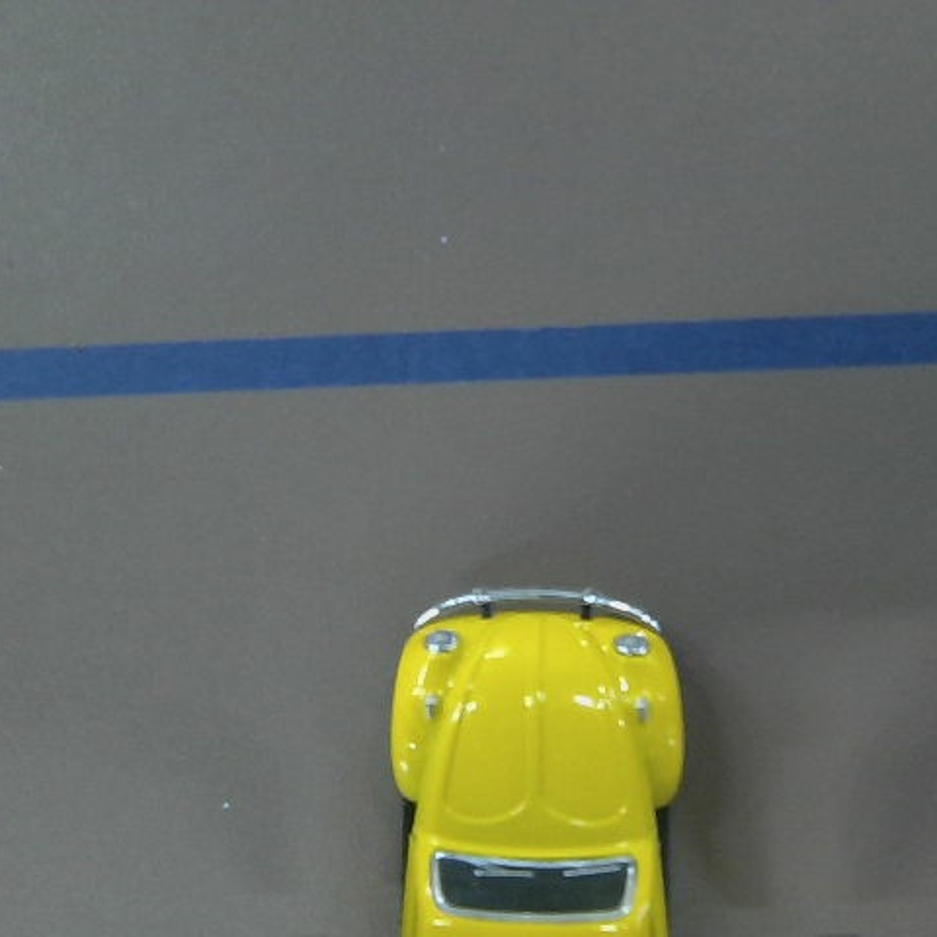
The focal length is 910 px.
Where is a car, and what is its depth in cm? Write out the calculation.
Pixel: (535, 703)
Edge pixels: (393, 762), (682, 762)
Size in the image = 682 − 393 = 289 px
True size ≈ 4.7 cm
Distance from the camera = focal length × true size / size in the image = 910 × 4.7 / 289 = 14.8 cm
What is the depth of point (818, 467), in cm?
16.9
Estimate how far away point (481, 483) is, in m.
0.170
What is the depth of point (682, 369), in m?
0.171
